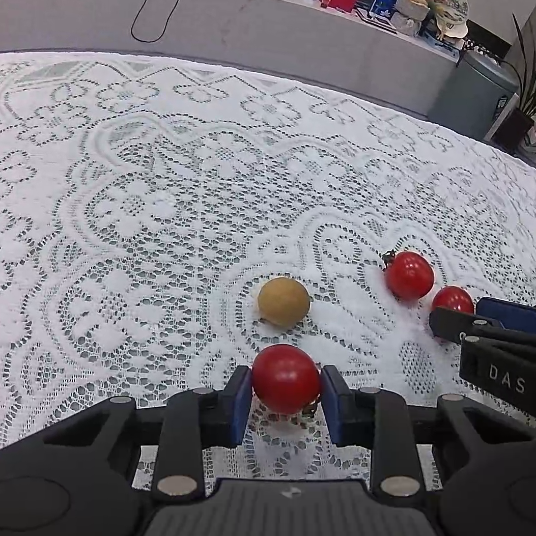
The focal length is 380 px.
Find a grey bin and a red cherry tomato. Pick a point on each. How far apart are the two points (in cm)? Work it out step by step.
Grey bin: at (479, 88), depth ≈ 117.0 cm
Red cherry tomato: at (283, 373), depth ≈ 14.7 cm
Gap across the image ≈ 105.9 cm
Depth gap = 117.0 - 14.7 = 102.3 cm
Total distance = √(gap across the image² + depth gap²) = √(105.9² + 102.3²) = 147.2 cm
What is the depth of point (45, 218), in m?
0.202
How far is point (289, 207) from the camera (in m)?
0.269
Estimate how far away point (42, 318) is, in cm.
16.9
